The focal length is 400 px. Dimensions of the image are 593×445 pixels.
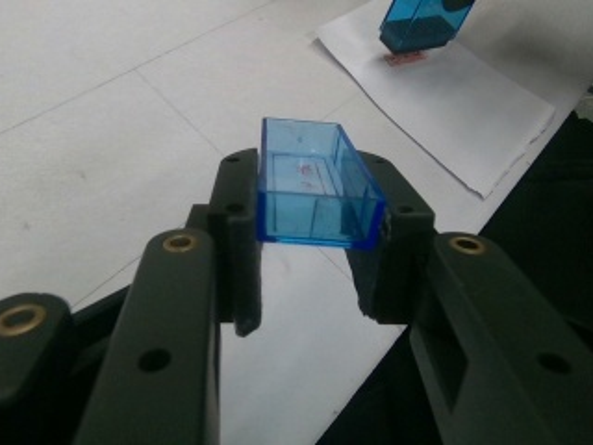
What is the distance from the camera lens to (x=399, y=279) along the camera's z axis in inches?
3.62

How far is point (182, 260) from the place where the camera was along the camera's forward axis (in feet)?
0.24

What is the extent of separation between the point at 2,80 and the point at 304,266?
0.595 feet

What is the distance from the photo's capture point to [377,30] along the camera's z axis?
11.38 inches

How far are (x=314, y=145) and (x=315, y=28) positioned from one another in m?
0.18

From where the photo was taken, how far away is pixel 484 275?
0.07m

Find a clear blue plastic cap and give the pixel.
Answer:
[312, 195]

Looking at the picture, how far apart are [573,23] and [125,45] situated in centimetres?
36.9

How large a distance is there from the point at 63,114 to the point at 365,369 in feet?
0.63

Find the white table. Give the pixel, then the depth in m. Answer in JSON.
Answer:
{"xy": [21, 119], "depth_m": 0.190}

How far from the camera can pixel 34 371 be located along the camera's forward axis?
49 millimetres

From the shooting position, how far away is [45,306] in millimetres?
60

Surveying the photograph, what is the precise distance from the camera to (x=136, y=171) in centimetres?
19.4

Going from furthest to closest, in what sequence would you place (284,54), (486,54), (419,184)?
(486,54), (284,54), (419,184)

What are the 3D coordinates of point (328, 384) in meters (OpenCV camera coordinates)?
(0.014, 0.069, 0.172)

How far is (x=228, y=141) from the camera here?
0.22m

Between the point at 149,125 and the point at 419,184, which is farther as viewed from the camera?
the point at 419,184

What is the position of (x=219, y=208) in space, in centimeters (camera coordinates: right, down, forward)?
(-1.7, -0.3, 8.7)
